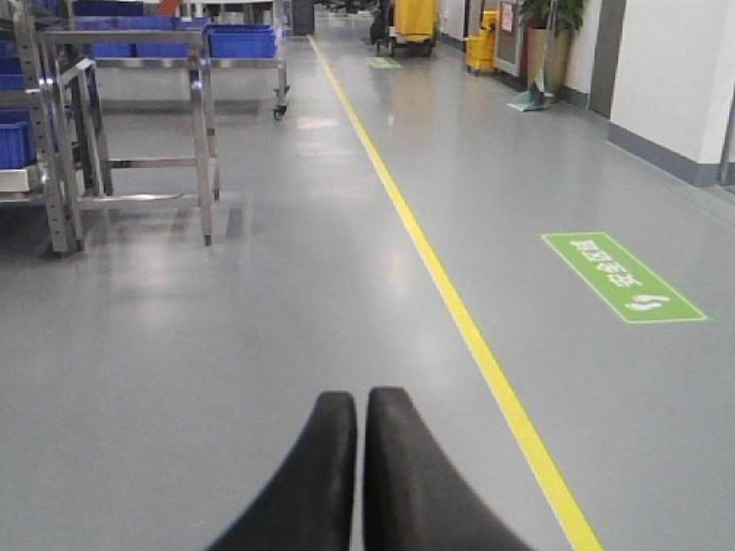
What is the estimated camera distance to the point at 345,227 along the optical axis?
292.3 centimetres

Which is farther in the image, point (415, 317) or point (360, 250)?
point (360, 250)

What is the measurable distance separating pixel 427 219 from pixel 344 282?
0.730 meters

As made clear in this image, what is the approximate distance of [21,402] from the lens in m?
1.778

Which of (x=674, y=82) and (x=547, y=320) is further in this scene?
(x=674, y=82)

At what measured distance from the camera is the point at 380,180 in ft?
11.649

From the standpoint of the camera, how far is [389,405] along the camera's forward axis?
0.112 meters

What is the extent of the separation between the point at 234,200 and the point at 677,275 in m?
1.832

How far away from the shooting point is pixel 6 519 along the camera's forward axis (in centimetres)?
142.0

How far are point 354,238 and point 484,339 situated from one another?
0.882 meters

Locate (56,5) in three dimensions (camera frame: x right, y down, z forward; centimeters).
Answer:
(-122.5, -106.7, 285.0)

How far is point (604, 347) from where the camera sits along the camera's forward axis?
2.077 m

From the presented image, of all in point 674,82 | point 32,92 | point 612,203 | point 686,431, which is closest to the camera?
point 686,431

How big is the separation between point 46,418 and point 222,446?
439mm

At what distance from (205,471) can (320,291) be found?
0.913 metres

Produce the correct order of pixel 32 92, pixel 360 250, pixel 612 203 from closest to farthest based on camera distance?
1. pixel 32 92
2. pixel 360 250
3. pixel 612 203

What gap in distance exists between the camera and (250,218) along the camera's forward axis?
299.5 cm

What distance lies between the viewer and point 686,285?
2.469 meters

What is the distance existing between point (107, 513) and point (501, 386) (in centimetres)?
97.6

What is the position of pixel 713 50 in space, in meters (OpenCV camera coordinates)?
(1.609, -1.047, 3.371)

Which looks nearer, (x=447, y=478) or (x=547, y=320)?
(x=447, y=478)

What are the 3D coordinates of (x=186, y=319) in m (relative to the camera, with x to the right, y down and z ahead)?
(-0.544, 0.131, 2.185)

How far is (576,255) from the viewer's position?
8.862ft
